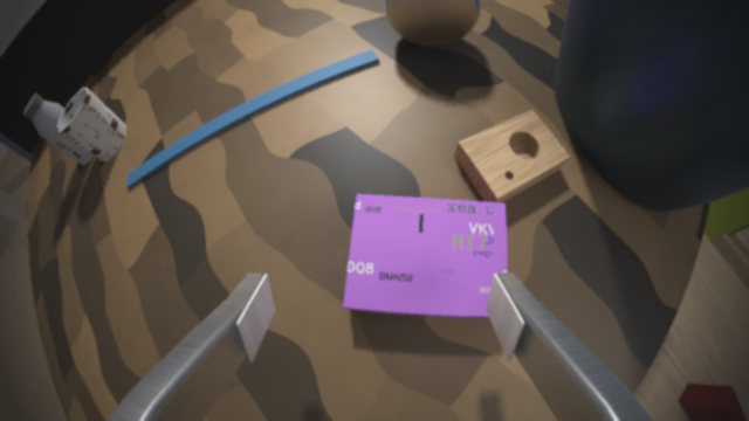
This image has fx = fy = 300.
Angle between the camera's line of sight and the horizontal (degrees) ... 69 deg
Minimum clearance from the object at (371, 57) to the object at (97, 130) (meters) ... 0.06 m
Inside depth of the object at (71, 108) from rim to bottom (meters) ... 0.08 m
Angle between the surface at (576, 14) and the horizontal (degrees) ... 85 deg
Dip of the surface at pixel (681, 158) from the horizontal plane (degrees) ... 83 deg
